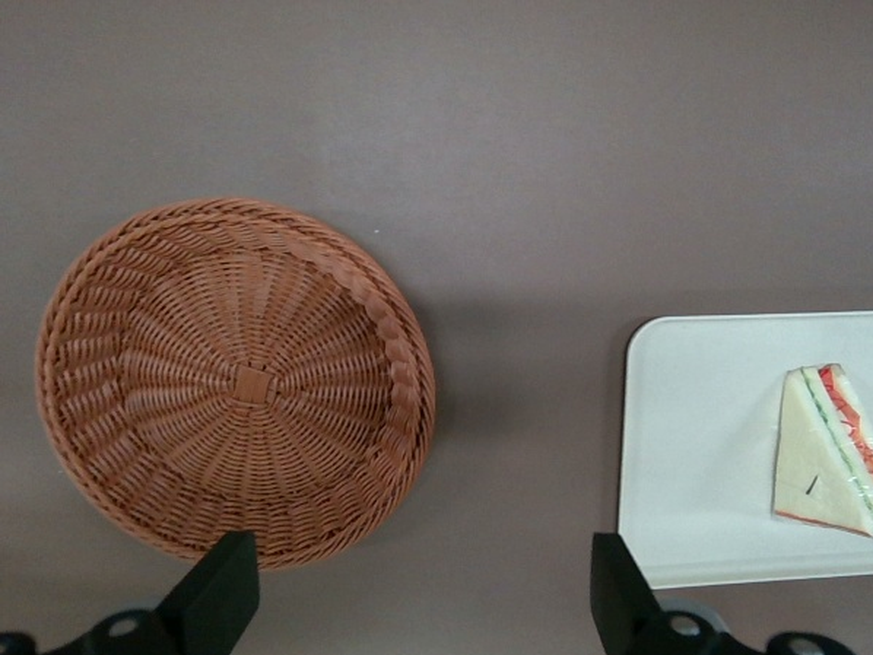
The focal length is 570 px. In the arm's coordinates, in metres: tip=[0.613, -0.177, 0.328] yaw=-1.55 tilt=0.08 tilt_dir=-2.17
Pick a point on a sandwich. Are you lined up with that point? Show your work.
Sandwich: pixel (835, 467)
Where the gripper would land: (430, 354)
Gap right in the picture ≈ 0.324 m
Gap up in the picture ≈ -0.099 m
Picture right, in the arm's axes = (cos(yaw), sin(yaw)) = (cos(-1.55), sin(-1.55)) = (0.021, -1.000)
Picture up, in the arm's axes = (-sin(yaw), cos(yaw)) = (1.000, 0.021)
Move = gap right × picture right + gap up × picture up = 0.324 × (0.021, -1.000) + (-0.099) × (1.000, 0.021) = (-0.092, -0.326) m
New position = tip + move = (0.613, -0.177) + (-0.092, -0.326) = (0.521, -0.503) m
Distance to move = √((-0.092)² + (-0.326)²) = 0.339 m
Lined up (within 0.02 m)? 0.339 ≥ 0.02, so no
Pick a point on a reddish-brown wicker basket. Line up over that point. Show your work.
Reddish-brown wicker basket: pixel (234, 380)
Where the gripper would land: (430, 354)
Gap right in the picture ≈ -0.162 m
Gap up in the picture ≈ -0.028 m
Picture right, in the arm's axes = (cos(yaw), sin(yaw)) = (cos(-1.55), sin(-1.55)) = (0.021, -1.000)
Picture up, in the arm's axes = (-sin(yaw), cos(yaw)) = (1.000, 0.021)
Move = gap right × picture right + gap up × picture up = -0.162 × (0.021, -1.000) + (-0.028) × (1.000, 0.021) = (-0.031, 0.161) m
New position = tip + move = (0.613, -0.177) + (-0.031, 0.161) = (0.582, -0.016) m
Distance to move = √((-0.031)² + 0.161²) = 0.164 m
Lined up already (within 0.02 m)? 0.164 ≥ 0.02, so no
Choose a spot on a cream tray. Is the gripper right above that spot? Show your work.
Cream tray: pixel (701, 438)
Where the gripper would land: (430, 354)
Gap right in the picture ≈ 0.244 m
Gap up in the picture ≈ -0.096 m
Picture right, in the arm's axes = (cos(yaw), sin(yaw)) = (cos(-1.55), sin(-1.55)) = (0.021, -1.000)
Picture up, in the arm's axes = (-sin(yaw), cos(yaw)) = (1.000, 0.021)
Move = gap right × picture right + gap up × picture up = 0.244 × (0.021, -1.000) + (-0.096) × (1.000, 0.021) = (-0.091, -0.246) m
New position = tip + move = (0.613, -0.177) + (-0.091, -0.246) = (0.522, -0.423) m
Distance to move = √((-0.091)² + (-0.246)²) = 0.262 m
Lined up (within 0.02 m)? 0.262 ≥ 0.02, so no
